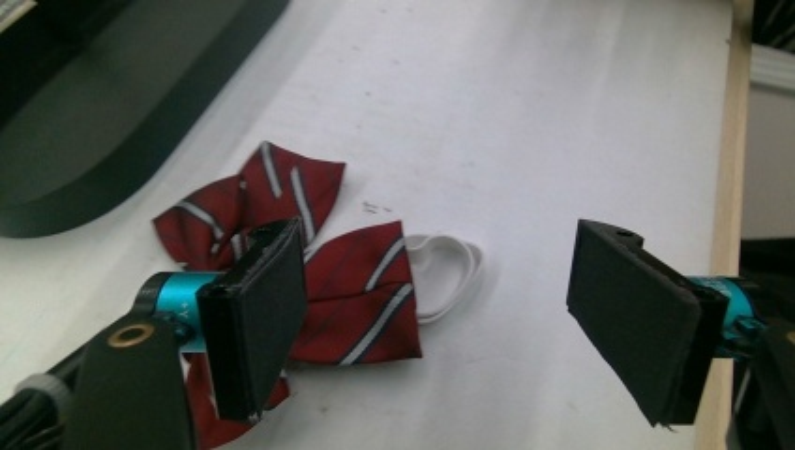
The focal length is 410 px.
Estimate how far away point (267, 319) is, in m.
0.080
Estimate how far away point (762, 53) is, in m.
0.248
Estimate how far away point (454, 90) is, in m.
0.252
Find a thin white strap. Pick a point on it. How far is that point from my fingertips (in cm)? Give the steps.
Where the fingertips would meet: pixel (432, 251), depth ≈ 11.4 cm
Thin white strap: pixel (422, 246), depth ≈ 19.2 cm
Ahead = object depth - fingertip depth = 19.2 - 11.4 = 7.8 cm
Right of the fingertips ≈ 0.2 cm
Down from the fingertips ≈ 0.3 cm
Straight-line distance = sqrt(ahead^2 + right^2 + down^2) = sqrt(7.8^2 + 0.2^2 + 0.3^2) = 7.8 cm
